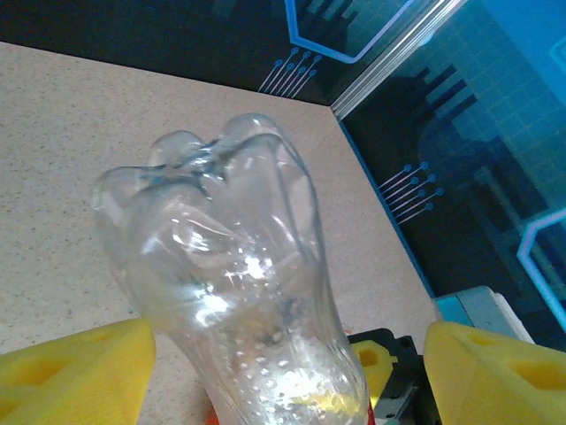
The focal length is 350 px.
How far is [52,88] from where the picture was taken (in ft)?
1.625

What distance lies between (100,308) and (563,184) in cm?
78.9

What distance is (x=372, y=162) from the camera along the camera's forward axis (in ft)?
3.068

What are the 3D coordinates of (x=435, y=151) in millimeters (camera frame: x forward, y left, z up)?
(806, -359, 141)

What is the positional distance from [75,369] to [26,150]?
479mm

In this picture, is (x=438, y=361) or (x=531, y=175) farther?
(x=531, y=175)

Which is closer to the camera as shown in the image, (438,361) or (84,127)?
(438,361)

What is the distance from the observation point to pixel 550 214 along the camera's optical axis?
2.140 ft

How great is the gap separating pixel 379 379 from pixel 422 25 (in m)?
0.829

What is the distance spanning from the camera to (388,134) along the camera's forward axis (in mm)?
892

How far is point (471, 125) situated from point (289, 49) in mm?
426

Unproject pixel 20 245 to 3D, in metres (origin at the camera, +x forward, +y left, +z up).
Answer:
(0.379, 0.292, -0.037)

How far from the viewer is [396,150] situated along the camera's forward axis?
0.880 metres

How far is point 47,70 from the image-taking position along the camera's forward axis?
0.506 m

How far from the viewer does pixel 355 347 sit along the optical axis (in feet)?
0.637

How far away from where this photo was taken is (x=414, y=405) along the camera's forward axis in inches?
8.01

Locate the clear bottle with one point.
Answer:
(229, 266)
